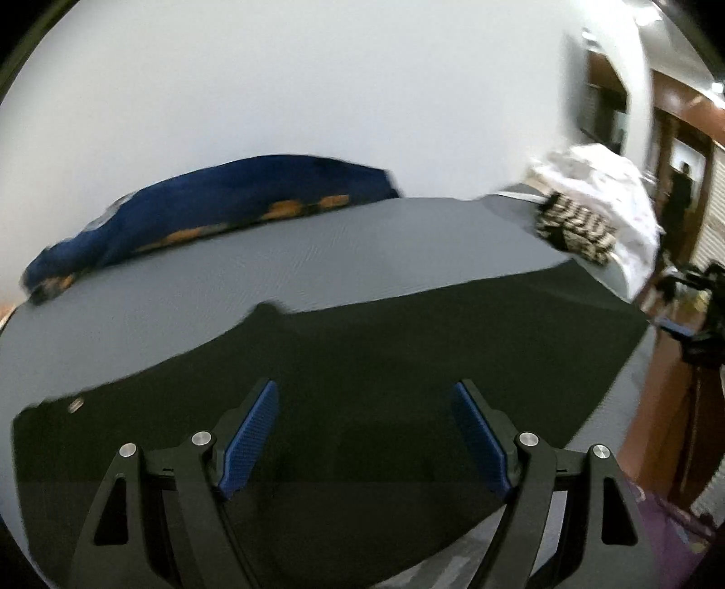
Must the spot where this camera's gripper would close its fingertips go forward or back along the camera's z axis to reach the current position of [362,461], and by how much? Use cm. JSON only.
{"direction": "forward", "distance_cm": 2.3}

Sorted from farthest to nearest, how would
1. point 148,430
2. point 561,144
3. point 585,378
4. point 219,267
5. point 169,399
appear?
point 561,144, point 219,267, point 585,378, point 169,399, point 148,430

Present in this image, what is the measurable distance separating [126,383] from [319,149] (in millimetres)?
555

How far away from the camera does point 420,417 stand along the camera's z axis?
0.18 metres

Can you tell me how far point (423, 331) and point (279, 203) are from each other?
1.150ft

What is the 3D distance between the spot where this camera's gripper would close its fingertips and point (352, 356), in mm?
96

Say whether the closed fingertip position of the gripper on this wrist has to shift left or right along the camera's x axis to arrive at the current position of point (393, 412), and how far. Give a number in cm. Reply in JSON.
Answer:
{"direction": "right", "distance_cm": 2.3}

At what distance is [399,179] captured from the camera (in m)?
0.66

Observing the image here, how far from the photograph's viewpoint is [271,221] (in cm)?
47.7

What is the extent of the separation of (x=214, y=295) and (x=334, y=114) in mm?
460

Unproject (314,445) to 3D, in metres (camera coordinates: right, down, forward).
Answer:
(-0.030, 0.090, 0.162)

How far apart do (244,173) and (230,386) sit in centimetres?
38.3

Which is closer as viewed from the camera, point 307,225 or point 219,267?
point 219,267

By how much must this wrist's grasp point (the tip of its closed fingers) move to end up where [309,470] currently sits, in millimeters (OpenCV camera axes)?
(-31, 66, 16)

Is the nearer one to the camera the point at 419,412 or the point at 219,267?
the point at 419,412

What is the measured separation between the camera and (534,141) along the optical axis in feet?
2.54

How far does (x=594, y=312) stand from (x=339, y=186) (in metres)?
0.49

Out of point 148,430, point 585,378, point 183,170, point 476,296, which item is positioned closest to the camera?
point 148,430

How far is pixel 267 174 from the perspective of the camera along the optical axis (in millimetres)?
436

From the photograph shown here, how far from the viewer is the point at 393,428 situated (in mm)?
174

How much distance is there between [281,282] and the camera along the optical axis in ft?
1.08

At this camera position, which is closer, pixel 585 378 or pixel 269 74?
pixel 585 378

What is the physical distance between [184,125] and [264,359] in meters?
0.50

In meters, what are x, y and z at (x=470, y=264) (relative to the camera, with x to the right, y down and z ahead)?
(0.160, -0.060, 0.387)

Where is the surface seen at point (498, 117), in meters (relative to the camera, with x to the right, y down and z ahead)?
(0.432, -0.590, 0.659)

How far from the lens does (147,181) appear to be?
1.306 feet

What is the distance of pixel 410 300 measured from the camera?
11.66 inches
